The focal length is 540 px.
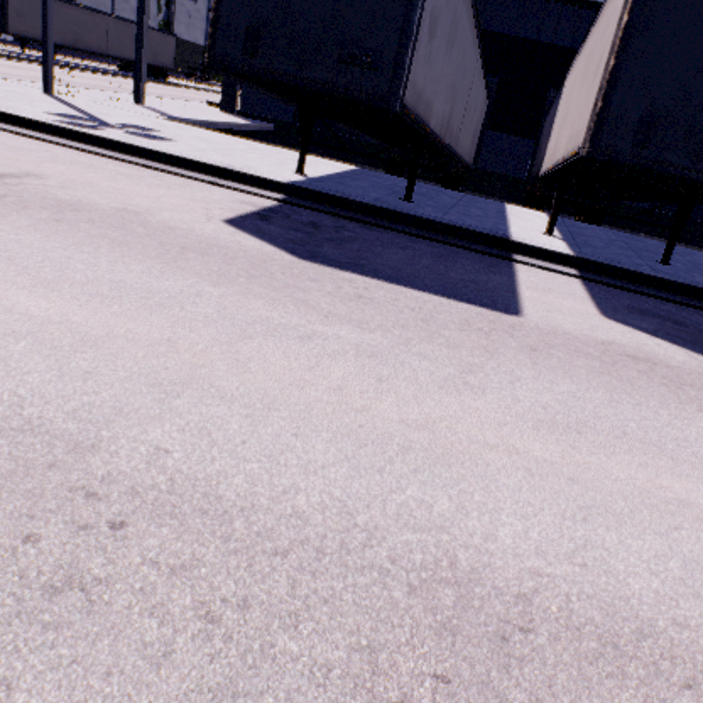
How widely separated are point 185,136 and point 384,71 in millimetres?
7663

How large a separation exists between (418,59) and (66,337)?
5.47m

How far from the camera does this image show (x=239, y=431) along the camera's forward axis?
3.06 metres

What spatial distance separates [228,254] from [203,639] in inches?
177

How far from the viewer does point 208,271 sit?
5317mm

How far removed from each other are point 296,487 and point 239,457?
1.16 feet

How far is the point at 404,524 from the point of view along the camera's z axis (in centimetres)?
259

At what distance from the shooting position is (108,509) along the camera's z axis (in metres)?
2.44

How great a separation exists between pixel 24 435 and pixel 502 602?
2.30 m

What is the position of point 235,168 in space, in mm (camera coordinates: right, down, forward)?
(-1975, -3250, 9591)

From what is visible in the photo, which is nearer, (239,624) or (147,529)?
(239,624)

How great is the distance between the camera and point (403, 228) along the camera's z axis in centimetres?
863

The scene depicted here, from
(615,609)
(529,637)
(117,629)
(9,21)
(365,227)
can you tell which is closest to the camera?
(117,629)

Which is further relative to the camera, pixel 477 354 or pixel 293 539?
pixel 477 354

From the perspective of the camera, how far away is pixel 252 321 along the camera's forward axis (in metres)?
4.41

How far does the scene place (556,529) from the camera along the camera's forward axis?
106 inches

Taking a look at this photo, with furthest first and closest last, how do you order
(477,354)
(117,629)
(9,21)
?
(9,21)
(477,354)
(117,629)

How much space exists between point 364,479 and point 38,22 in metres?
41.9

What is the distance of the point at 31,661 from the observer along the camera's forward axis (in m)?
1.85

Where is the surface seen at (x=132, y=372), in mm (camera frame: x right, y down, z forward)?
(-1275, 108, 3442)

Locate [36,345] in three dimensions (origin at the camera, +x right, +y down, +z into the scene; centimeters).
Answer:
(-187, -6, 355)

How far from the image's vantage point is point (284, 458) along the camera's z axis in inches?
114

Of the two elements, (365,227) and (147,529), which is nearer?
(147,529)
